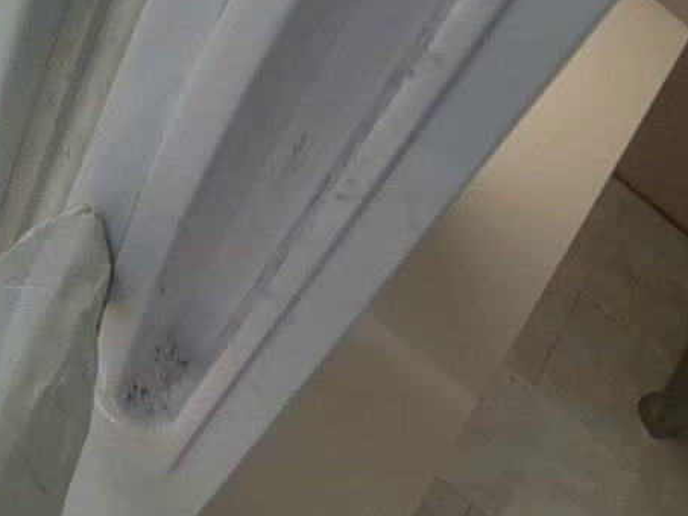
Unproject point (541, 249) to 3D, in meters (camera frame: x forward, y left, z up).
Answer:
(0.567, -0.112, 0.004)

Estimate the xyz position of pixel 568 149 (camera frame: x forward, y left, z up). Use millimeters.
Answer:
(647, -146, 70)

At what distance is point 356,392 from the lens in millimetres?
436

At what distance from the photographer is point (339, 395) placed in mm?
433

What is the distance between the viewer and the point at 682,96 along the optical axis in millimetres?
1873

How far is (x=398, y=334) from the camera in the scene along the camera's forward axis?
470mm

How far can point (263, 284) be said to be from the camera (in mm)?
139

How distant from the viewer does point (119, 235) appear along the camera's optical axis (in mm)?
141

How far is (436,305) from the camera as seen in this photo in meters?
0.496

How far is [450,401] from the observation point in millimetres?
455

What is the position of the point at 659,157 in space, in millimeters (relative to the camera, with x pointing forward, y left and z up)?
(1950, -621, 197)

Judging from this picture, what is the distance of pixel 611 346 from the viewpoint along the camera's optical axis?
5.940ft
